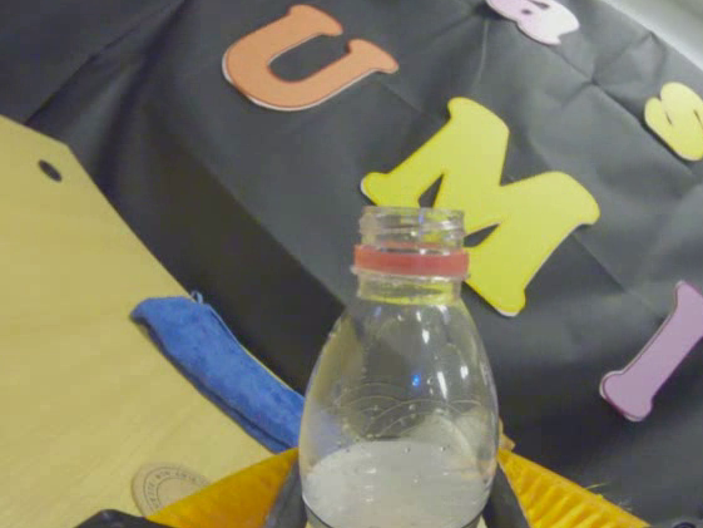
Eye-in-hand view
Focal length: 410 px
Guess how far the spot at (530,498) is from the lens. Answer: Approximately 89 mm.
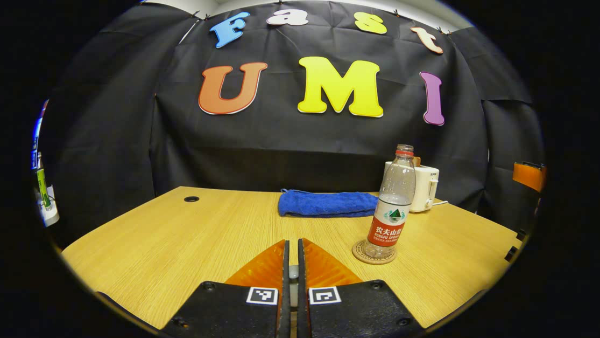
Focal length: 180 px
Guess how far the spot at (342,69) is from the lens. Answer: Approximately 574 mm.
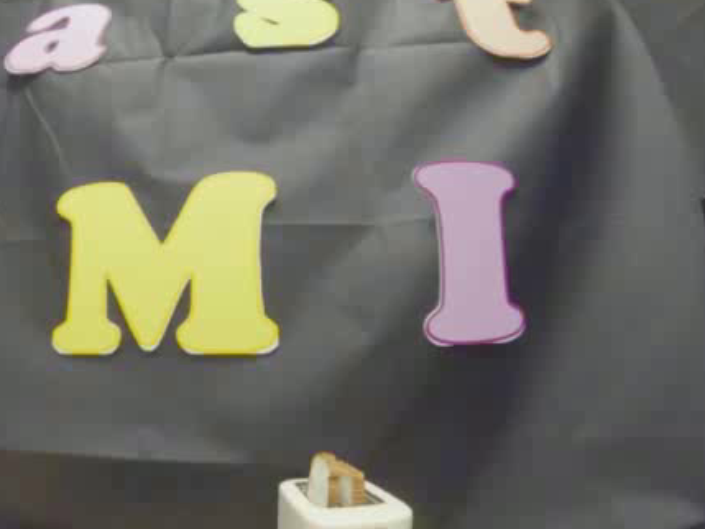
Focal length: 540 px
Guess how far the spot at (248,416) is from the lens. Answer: Approximately 717 mm.
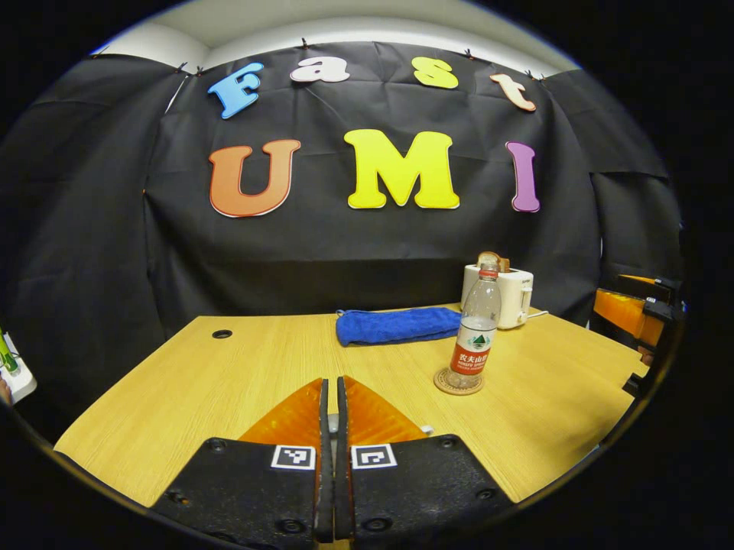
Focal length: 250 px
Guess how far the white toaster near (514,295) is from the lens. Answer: Approximately 528 mm.
